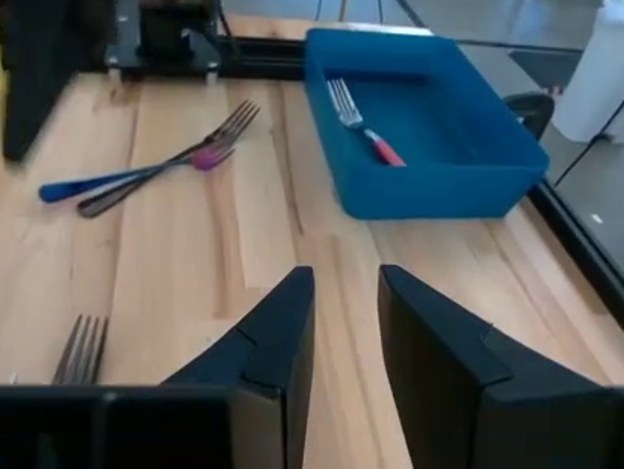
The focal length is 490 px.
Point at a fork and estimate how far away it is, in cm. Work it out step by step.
Location: (77, 368)
Edge pixels: (65, 347), (102, 356)
Apparent span = √((102 − 65)² + (356 − 347)²) = 38 px
Real span ≈ 2.4 cm
Depth = focal length × real span / apparent span = 490 × 2.4 / 38 = 30.9 cm
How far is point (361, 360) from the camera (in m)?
0.334
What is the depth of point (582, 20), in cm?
352.0
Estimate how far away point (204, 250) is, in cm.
38.5
